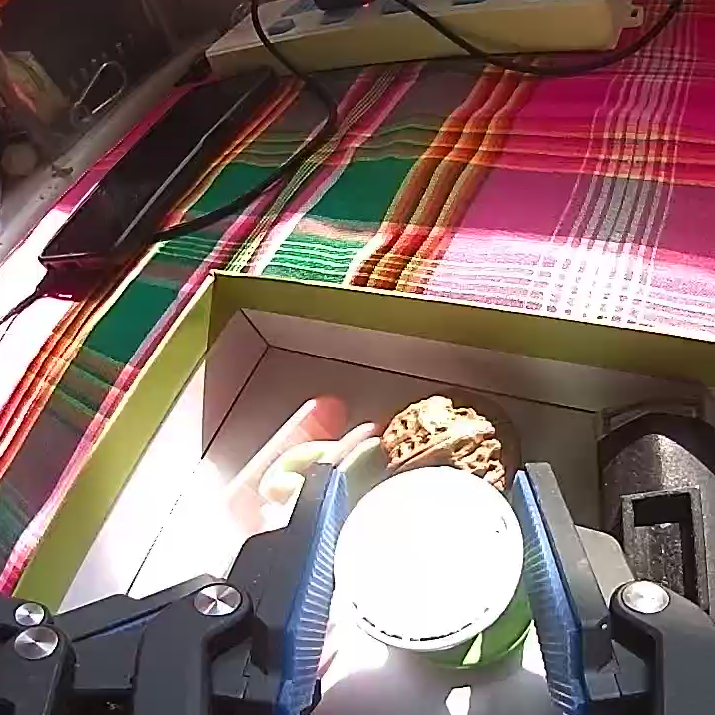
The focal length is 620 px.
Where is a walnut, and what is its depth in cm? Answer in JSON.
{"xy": [435, 432], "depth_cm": 12.5}
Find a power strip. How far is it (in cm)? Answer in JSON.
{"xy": [557, 4], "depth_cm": 24.6}
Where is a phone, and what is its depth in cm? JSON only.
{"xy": [119, 216], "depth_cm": 26.6}
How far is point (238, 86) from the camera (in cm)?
33.0
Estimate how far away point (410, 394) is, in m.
0.162
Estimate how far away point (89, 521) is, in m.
0.137
